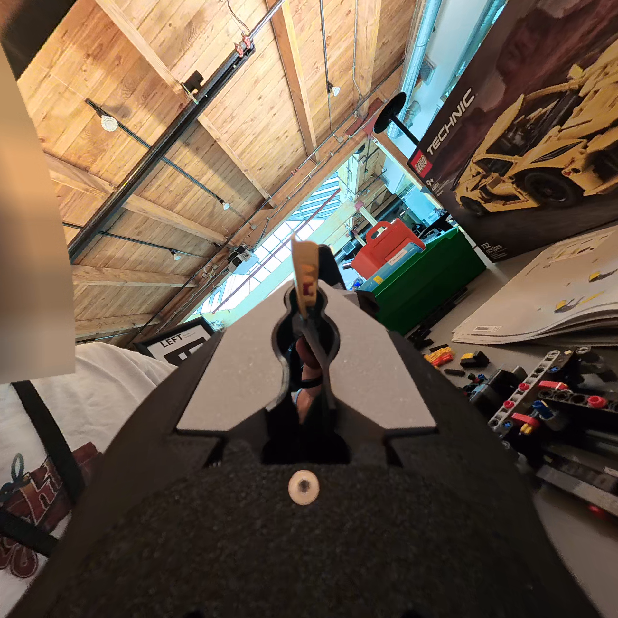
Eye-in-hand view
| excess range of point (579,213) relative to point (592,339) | 6 inches |
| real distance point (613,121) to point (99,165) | 144 inches |
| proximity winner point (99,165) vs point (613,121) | point (613,121) |
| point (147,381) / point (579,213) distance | 25 inches |
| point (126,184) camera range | 100 inches |
